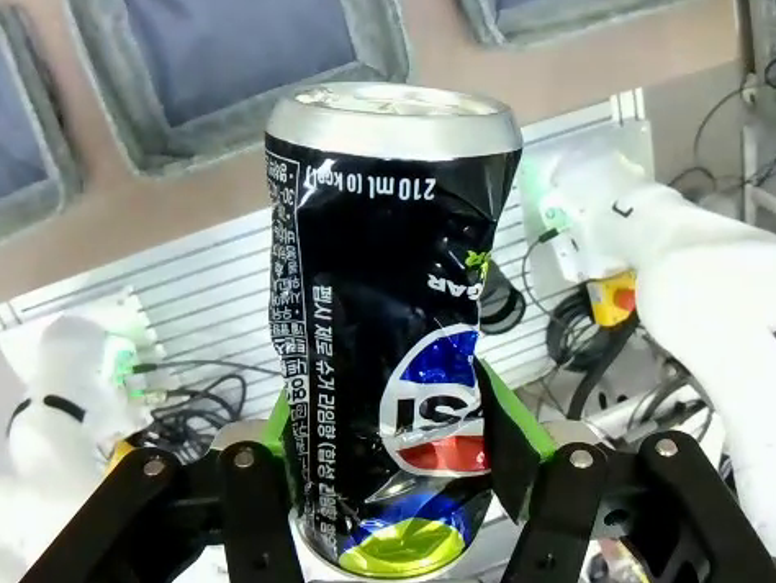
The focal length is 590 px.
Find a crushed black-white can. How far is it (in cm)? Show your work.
Position in the image: (387, 316)
Endpoints: (270, 331), (478, 331)
Apparent size = 478 - 270 = 208 px
Real size ~ 4.3 cm
Depth = focal length * real size / apparent size = 590 * 4.3 / 208 = 12.2 cm
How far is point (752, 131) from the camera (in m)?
1.716
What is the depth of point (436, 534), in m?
0.123
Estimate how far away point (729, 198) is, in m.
1.819
